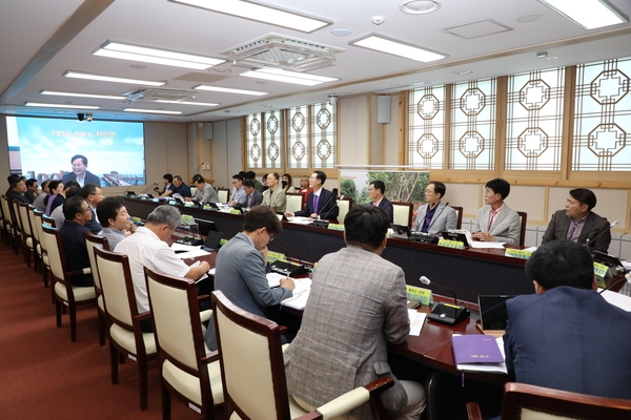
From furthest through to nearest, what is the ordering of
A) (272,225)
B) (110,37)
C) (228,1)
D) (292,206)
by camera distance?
(292,206) → (110,37) → (228,1) → (272,225)

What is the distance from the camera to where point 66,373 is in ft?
9.26

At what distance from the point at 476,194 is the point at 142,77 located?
5.19 metres

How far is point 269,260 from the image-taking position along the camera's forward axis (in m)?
2.98

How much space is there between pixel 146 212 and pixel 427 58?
5.23 meters

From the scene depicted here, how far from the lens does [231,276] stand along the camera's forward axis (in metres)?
2.08

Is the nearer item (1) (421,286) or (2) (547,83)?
(1) (421,286)

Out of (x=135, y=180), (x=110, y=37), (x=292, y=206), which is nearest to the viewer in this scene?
(x=110, y=37)

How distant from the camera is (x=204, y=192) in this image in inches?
317

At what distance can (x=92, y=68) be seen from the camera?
17.9ft

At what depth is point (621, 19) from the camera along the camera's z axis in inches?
143

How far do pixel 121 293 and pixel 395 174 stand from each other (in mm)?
5335

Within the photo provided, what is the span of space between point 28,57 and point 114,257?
397 cm

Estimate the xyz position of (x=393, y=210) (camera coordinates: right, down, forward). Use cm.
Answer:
(93, 1, 504)

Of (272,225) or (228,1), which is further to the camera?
(228,1)

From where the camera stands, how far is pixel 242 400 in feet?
4.75

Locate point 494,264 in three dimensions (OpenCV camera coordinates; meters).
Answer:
(1.18, 0.36, 2.81)

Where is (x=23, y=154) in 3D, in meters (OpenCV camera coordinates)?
(-7.14, -1.35, 10.41)

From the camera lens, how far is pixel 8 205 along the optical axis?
22.1ft

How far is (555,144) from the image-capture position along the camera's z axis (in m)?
5.70

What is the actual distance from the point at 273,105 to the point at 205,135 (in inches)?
154

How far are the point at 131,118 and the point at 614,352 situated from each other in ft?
39.1

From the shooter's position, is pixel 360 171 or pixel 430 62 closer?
pixel 430 62
